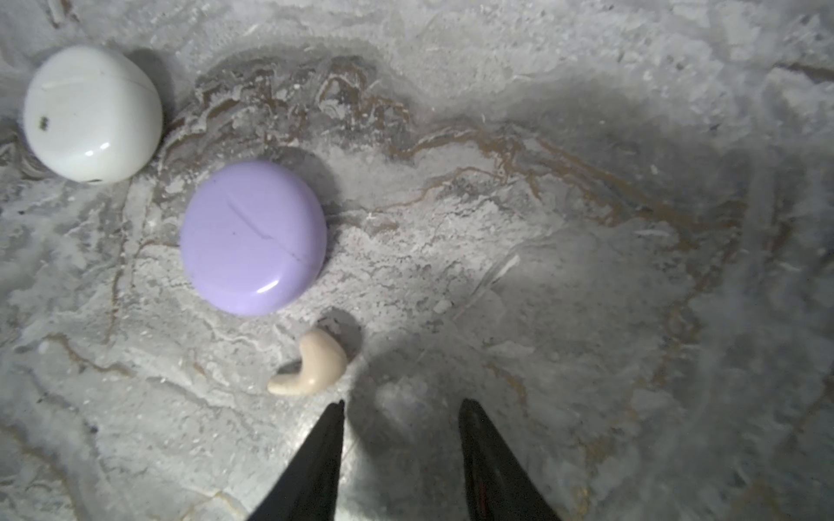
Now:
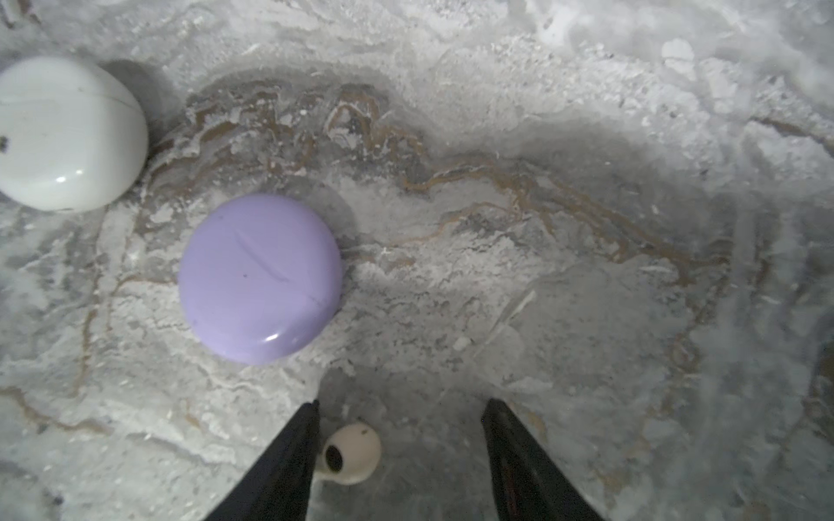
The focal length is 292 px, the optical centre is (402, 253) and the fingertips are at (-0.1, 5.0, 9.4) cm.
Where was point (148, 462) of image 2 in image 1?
[163, 402]
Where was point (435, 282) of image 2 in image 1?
[418, 246]
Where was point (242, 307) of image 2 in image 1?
[233, 261]
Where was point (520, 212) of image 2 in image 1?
[505, 176]
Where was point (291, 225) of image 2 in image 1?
[276, 188]
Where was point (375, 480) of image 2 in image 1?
[357, 431]
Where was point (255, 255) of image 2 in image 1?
[244, 216]
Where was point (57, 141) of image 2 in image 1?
[86, 119]
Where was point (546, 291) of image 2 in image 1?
[530, 256]
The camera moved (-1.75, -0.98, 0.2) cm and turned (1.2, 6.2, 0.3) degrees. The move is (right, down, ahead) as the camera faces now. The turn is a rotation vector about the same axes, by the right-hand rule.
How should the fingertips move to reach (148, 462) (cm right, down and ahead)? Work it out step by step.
Same point in image 1: (163, 402)
Lens distortion: small
With the camera's turn undone = (163, 402) rotated by (-1.2, -6.2, -0.3) degrees = (102, 427)
Parallax in x = 102 - 148 = -46 px
Pixels from centre = 102 - 402 = -300 px
Depth = (focal length · move right - pixels from centre · move ahead) / parallax = (292 · (-1.75) - (-300) · 0.2) / (-46) = (-511 - (-60)) / (-46) = -451 / (-46) = 9.8 cm
Right of the camera ≈ -8.5 cm
Down from the camera ≈ 6.6 cm
From the fingertips = (right, down, depth) - fingertips = (-8.5, 6.6, 9.8) - (-0.1, 5.0, 9.4) = (-8.4, 1.6, 0.4) cm
Between the fingers? no
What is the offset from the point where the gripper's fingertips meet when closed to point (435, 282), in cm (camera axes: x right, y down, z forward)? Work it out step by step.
Same point in image 1: (418, 246)
Lens distortion: small
With the camera's turn undone = (418, 246) rotated by (-1.2, -6.2, -0.3) degrees = (386, 252)
Parallax in x = 386 - 435 = -49 px
Pixels from centre = 386 - 402 = -16 px
Depth = (focal length · move right - pixels from centre · move ahead) / parallax = (292 · (-1.75) - (-16) · 0.2) / (-49) = (-511 - (-3.2)) / (-49) = -507.8 / (-49) = 10.4 cm
Right of the camera = (x - centre x) · depth / focal length = (435 - 402) · 10.4 / 292 = 1.2 cm
Down from the camera = (y - centre y) · depth / focal length = (282 - 253) · 10.4 / 292 = 1.0 cm
From the fingertips = (right, down, depth) - fingertips = (1.2, 1.0, 10.4) - (-0.1, 5.0, 9.4) = (1.3, -4.0, 1.0) cm
Between the fingers? no
